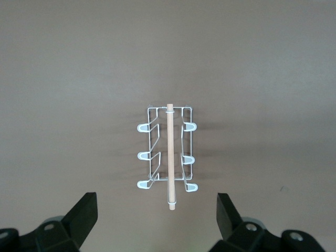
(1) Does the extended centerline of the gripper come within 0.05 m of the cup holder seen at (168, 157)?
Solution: Yes.
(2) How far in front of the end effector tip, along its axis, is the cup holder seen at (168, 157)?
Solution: Around 0.296 m.
